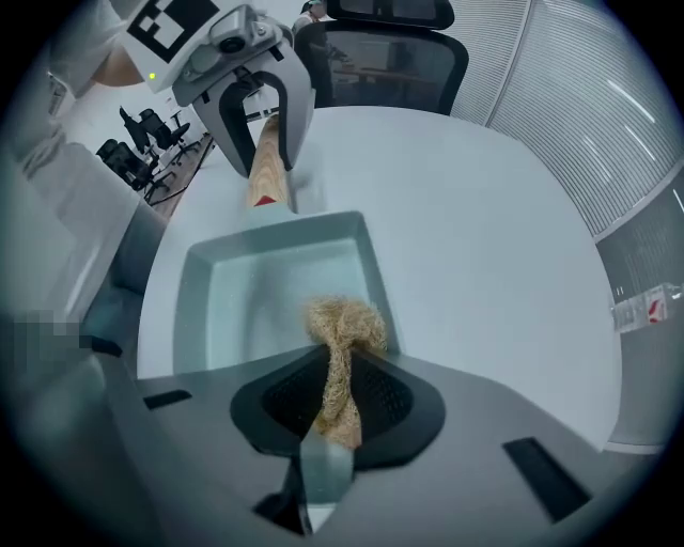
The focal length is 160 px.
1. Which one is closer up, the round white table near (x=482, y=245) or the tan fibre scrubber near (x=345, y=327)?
the tan fibre scrubber
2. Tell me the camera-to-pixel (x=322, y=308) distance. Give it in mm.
121 mm
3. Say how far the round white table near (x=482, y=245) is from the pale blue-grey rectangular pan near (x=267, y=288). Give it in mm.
216 mm
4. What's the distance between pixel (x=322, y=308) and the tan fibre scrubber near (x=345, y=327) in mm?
23 mm
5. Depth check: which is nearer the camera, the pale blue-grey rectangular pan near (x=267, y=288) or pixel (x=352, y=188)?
the pale blue-grey rectangular pan near (x=267, y=288)
